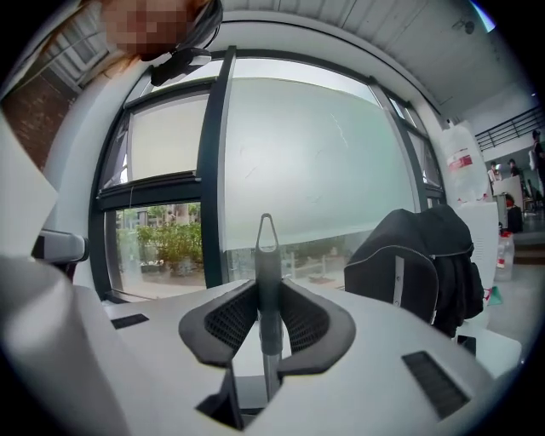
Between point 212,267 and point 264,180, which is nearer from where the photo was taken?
point 212,267

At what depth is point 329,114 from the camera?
0.782m

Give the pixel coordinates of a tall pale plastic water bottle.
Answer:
[456, 141]

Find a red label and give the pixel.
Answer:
(461, 162)

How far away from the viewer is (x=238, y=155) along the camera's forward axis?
0.660 metres

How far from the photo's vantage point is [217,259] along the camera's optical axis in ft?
1.598

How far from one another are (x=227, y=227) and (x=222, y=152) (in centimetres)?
38.0

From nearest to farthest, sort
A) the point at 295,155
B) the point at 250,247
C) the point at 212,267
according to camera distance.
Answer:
the point at 212,267 < the point at 250,247 < the point at 295,155

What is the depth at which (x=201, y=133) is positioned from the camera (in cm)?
54.8

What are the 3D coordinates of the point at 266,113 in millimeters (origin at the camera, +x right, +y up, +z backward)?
(-25, 645, -714)

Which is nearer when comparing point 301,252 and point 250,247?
point 250,247

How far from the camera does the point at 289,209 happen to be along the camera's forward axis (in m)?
0.664

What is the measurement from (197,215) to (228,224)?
0.171 metres

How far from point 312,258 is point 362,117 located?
125.7 cm

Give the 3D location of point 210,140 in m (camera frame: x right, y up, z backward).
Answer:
(-0.292, 0.356, -0.545)

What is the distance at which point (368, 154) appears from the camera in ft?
2.579

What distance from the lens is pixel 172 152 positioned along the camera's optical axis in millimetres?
664

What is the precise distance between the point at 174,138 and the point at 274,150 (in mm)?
688

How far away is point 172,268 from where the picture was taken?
56.1 cm
